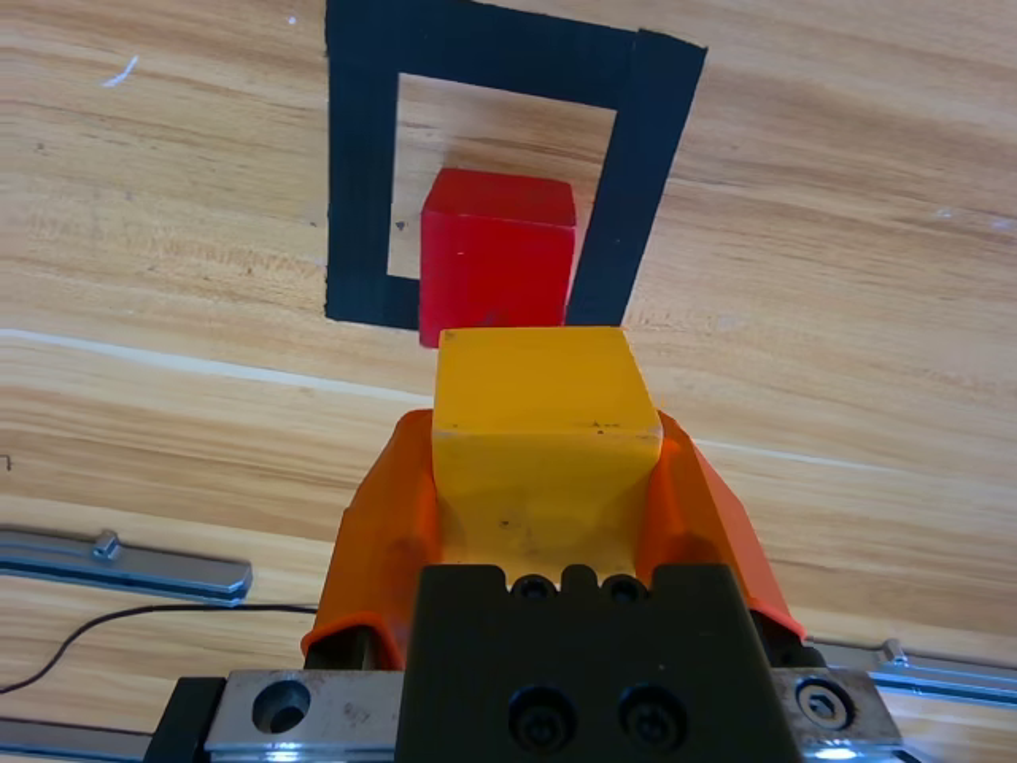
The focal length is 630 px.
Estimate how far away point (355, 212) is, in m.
0.20
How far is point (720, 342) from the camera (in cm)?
21.9
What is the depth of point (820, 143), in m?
0.18
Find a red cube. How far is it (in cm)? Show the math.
Position in the image: (496, 231)
Edges: (421, 257), (572, 260)
Apparent span = √((572 - 421)² + (260 - 257)²) = 151 px
True span ≈ 3.9 cm
Distance = focal length · true span / apparent span = 630 · 3.9 / 151 = 16.3 cm
